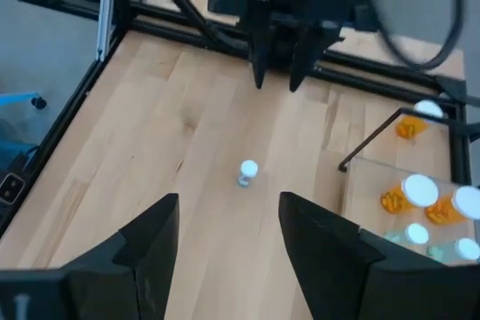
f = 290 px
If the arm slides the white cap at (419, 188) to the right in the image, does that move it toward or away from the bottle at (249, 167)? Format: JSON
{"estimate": "away from"}
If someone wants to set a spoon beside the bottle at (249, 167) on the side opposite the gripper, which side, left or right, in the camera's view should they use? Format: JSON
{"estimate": "right"}
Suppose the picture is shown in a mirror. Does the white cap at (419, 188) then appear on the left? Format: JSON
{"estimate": "yes"}
